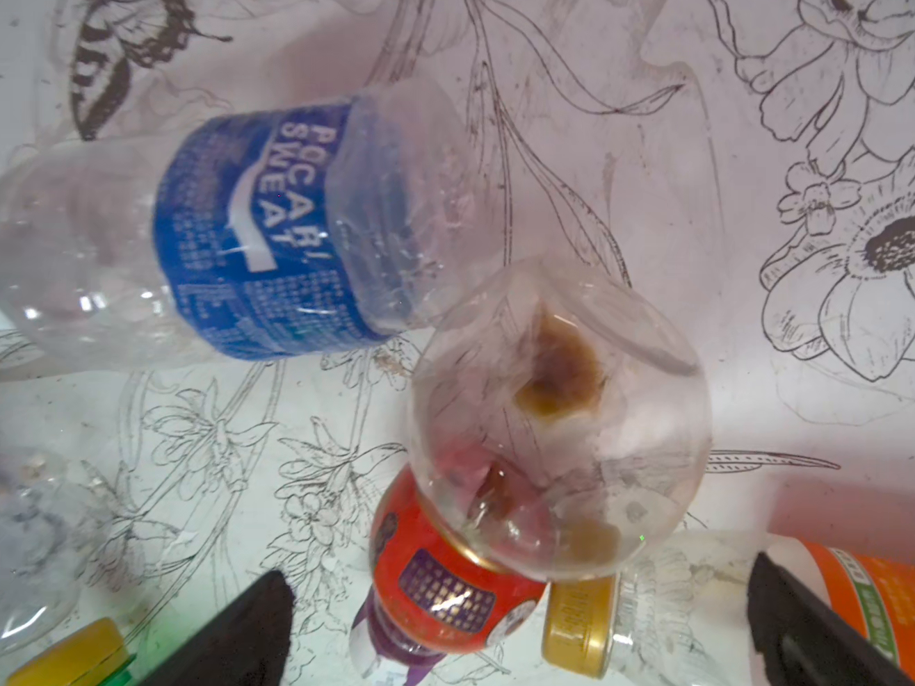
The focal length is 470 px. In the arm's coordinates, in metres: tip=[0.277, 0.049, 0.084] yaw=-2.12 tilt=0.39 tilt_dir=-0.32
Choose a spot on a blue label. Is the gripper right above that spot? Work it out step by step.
Blue label: pixel (248, 257)
Spot straight below the gripper: (544, 460)
Offset right in the picture ≈ -0.067 m
Offset up in the picture ≈ 0.066 m
Picture right, in the arm's axes = (cos(yaw), sin(yaw)) = (cos(-2.12), sin(-2.12)) = (-0.522, -0.853)
Picture up, in the arm's axes = (-sin(yaw), cos(yaw)) = (0.853, -0.522)
Move = offset right · picture right + offset up · picture up = -0.067 · (-0.522, -0.853) + 0.066 · (0.853, -0.522) = (0.091, 0.023) m
Target = tip + move = (0.277, 0.049) + (0.091, 0.023) = (0.368, 0.072) m
Length of the move = √(0.091² + 0.023²) = 0.094 m
Lined up (within 0.02 m)? 0.094 ≥ 0.02, so no
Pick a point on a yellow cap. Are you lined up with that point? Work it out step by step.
Yellow cap: pixel (76, 665)
Spot straight below the gripper: (544, 460)
Offset right in the picture ≈ -0.154 m
Offset up in the picture ≈ -0.060 m
Picture right, in the arm's axes = (cos(yaw), sin(yaw)) = (cos(-2.12), sin(-2.12)) = (-0.522, -0.853)
Picture up, in the arm's axes = (-sin(yaw), cos(yaw)) = (0.853, -0.522)
Move = offset right · picture right + offset up · picture up = -0.154 · (-0.522, -0.853) + (-0.060) · (0.853, -0.522) = (0.029, 0.163) m
Target = tip + move = (0.277, 0.049) + (0.029, 0.163) = (0.306, 0.212) m
Length of the move = √(0.029² + 0.163²) = 0.166 m
Lined up (within 0.02 m)? 0.166 ≥ 0.02, so no
